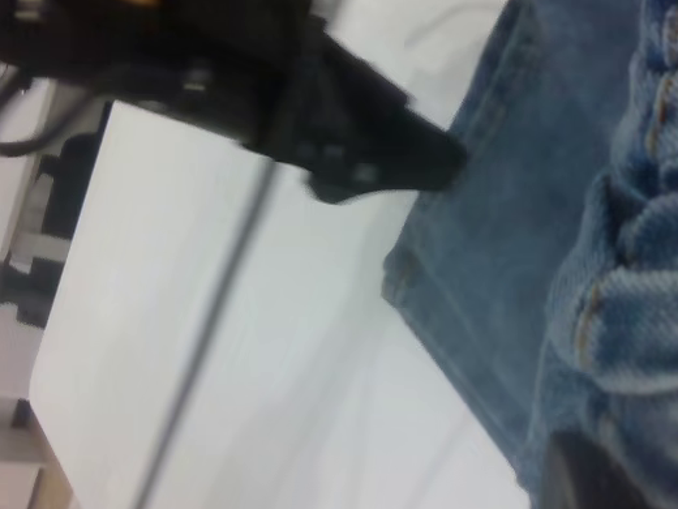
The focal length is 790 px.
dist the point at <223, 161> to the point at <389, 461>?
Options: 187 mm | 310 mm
310 mm
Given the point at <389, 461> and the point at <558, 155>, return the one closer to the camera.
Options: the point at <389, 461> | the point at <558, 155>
the point at <558, 155>
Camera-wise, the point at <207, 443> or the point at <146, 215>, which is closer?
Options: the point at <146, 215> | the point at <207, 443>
the point at <207, 443>
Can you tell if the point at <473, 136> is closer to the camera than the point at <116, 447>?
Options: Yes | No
Yes
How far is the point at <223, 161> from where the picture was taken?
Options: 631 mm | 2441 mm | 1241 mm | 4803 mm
631 mm
